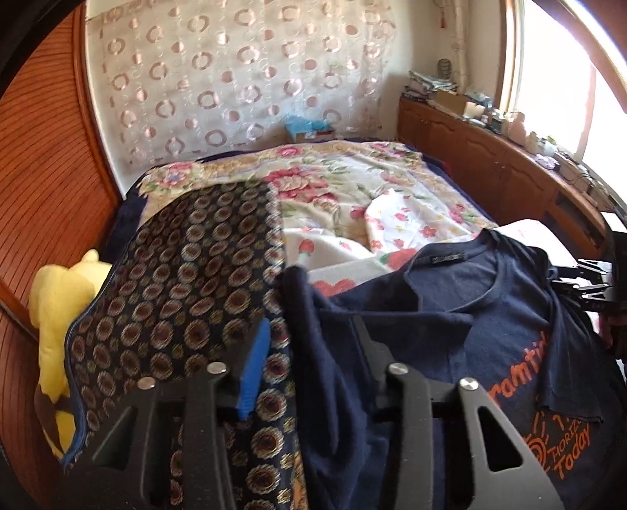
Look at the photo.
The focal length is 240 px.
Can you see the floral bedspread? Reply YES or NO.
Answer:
YES
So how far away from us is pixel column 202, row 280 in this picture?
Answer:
approximately 14.8 cm
